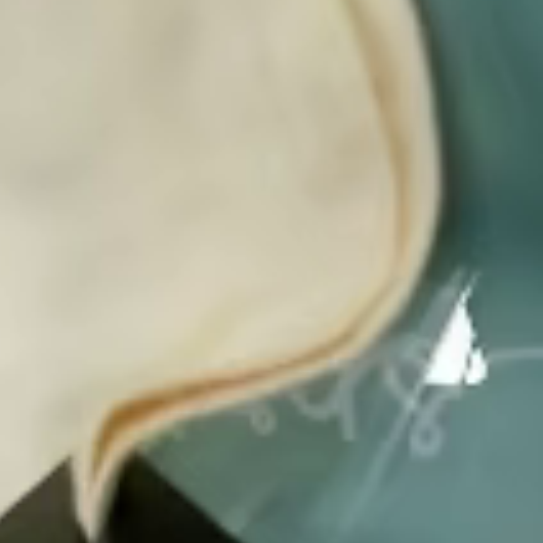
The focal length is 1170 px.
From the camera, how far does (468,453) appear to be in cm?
18.3

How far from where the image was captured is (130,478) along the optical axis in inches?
7.00

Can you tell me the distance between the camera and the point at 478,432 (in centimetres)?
18.0

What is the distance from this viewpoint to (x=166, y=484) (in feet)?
0.59

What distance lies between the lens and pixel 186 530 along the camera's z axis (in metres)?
0.16

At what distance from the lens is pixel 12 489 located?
23.1 cm

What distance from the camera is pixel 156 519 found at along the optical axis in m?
0.16

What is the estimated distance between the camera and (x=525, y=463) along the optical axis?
0.18 meters
